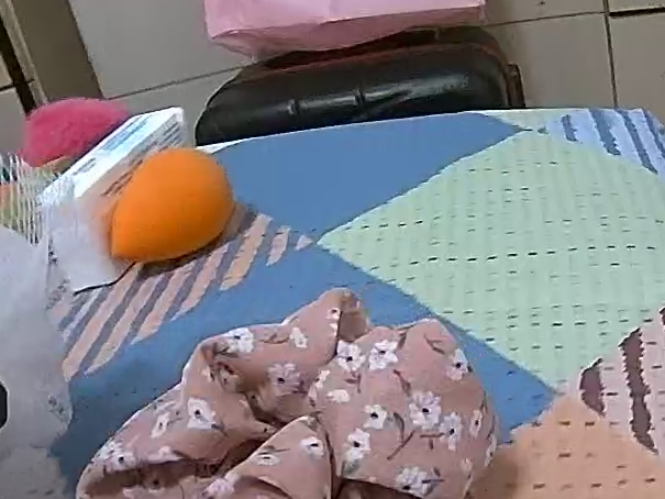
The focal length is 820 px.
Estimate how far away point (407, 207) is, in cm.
30.5
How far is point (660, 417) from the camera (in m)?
0.190
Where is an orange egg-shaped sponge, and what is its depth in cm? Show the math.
Pixel: (173, 207)
Edges: (113, 208), (232, 201)
Size in pixels = sqrt((232 - 113)^2 + (208 - 201)^2) = 119 px
Physical size: about 4.5 cm
Distance from the camera = focal length * physical size / size in pixels = 820 * 4.5 / 119 = 31.0 cm
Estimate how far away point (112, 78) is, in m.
1.090
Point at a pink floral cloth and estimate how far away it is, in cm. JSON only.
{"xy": [319, 430], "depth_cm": 13.4}
